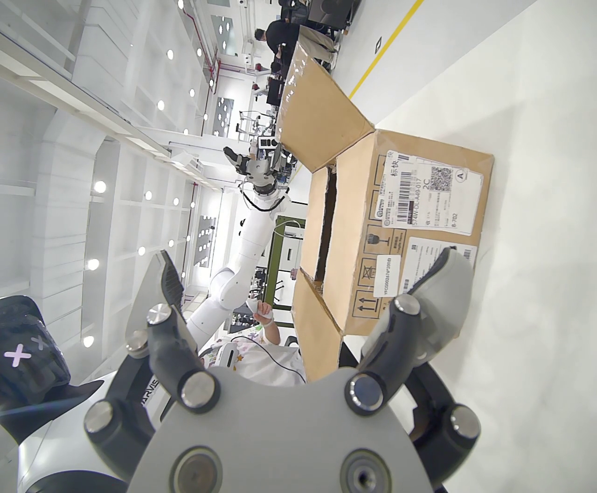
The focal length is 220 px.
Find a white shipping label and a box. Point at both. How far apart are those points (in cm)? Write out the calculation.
White shipping label: pixel (421, 194), depth ≈ 25.7 cm
Box: pixel (390, 199), depth ≈ 25.1 cm
Difference in the image plane ≈ 4.2 cm
Depth difference = 25.7 − 25.1 = 0.6 cm
Distance = √(difference in the image plane² + depth difference²) = √(4.2² + 0.6²) = 4.2 cm
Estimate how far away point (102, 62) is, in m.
3.686
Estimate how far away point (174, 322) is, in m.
0.076
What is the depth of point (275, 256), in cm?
128.8
